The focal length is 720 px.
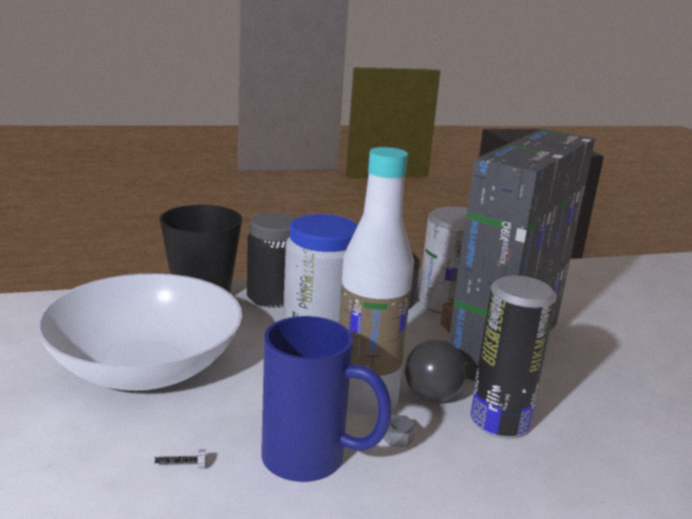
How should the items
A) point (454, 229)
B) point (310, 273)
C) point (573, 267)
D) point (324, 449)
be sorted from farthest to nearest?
point (573, 267)
point (454, 229)
point (310, 273)
point (324, 449)

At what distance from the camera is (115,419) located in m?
0.608

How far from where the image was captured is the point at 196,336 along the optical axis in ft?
2.369

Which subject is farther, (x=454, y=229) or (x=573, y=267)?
(x=573, y=267)

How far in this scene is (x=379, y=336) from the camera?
0.608 m

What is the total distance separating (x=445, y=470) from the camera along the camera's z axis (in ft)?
1.895

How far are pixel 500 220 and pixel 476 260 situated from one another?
47mm

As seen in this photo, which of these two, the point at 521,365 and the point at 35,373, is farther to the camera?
the point at 35,373

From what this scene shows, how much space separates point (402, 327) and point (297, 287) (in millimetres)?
127

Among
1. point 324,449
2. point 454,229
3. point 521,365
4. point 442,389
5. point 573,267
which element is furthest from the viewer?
point 573,267

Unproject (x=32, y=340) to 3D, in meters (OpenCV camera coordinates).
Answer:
(-0.312, 0.080, 0.716)

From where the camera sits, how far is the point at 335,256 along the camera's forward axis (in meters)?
0.679

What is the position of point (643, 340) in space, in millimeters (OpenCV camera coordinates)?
(332, 90, 804)

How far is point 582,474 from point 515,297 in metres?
0.156

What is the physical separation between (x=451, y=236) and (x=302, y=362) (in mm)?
328

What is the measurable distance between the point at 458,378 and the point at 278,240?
0.255 m

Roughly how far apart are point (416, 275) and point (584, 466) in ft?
0.989

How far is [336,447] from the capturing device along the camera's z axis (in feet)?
1.823

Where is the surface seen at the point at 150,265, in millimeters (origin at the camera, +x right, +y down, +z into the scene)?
(-778, 22, 2872)

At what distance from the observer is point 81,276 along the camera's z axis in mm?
2735

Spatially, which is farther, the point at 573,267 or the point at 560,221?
the point at 573,267

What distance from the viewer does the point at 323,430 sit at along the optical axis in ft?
1.767

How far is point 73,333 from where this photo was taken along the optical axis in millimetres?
688
